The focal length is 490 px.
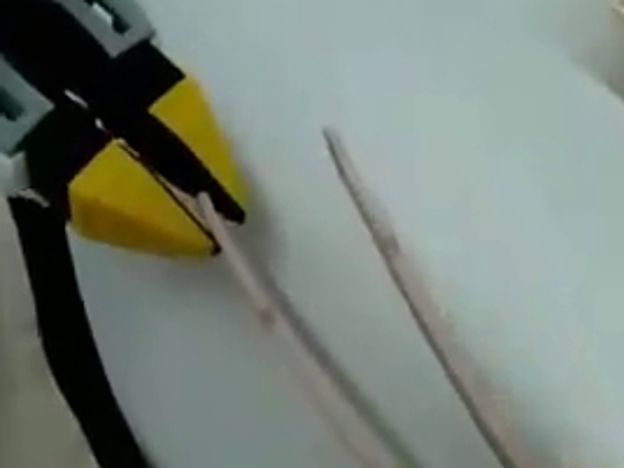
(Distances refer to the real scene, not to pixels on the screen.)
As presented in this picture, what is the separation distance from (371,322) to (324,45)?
0.123 m

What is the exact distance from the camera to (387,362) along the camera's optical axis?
14.9 centimetres

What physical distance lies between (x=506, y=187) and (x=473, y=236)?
1.9 cm

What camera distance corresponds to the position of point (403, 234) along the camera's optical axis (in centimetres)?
16.0

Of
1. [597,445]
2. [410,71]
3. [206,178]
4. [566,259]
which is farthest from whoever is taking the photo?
[410,71]

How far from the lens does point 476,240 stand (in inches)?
5.79

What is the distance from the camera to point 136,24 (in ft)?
0.528

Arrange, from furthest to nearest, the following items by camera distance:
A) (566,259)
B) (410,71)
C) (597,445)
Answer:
1. (410,71)
2. (566,259)
3. (597,445)

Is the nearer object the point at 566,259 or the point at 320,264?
the point at 566,259

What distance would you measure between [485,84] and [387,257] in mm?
71

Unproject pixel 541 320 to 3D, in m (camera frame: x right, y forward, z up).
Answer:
(0.065, 0.130, -0.025)

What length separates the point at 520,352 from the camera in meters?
0.130

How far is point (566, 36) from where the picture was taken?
0.507 ft

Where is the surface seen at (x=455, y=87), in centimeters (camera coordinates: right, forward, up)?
(5.0, 16.9, 5.4)

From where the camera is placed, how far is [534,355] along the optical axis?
128 mm

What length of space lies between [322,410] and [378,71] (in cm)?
12.8

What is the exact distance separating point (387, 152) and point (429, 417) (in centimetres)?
9.2

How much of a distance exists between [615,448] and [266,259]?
13.3 centimetres

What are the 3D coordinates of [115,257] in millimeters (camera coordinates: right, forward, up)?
(-99, 231, -10)

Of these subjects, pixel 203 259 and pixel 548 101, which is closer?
pixel 548 101

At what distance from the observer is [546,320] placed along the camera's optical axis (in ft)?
0.424

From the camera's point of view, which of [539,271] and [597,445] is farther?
[539,271]

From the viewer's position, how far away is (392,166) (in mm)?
170
